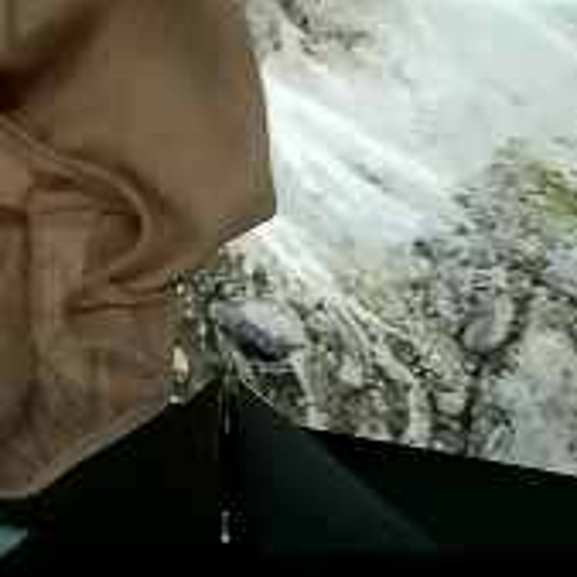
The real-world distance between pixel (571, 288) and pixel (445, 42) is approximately 103 millimeters.
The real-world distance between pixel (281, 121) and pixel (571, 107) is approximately 106 millimeters.
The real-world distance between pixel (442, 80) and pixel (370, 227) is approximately 61 millimeters.
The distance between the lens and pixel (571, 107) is 299 millimeters.
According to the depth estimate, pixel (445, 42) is 303 millimeters from the camera.
